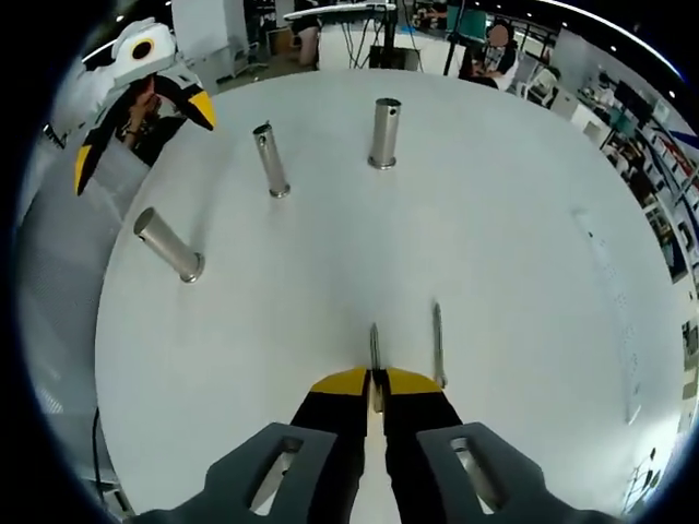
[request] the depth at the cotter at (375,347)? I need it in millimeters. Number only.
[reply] 128
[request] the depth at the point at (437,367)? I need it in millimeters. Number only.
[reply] 123
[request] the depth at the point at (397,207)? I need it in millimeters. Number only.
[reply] 176
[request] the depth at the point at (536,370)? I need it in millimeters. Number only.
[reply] 120
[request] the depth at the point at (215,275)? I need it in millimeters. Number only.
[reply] 142
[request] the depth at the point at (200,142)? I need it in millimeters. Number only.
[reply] 229
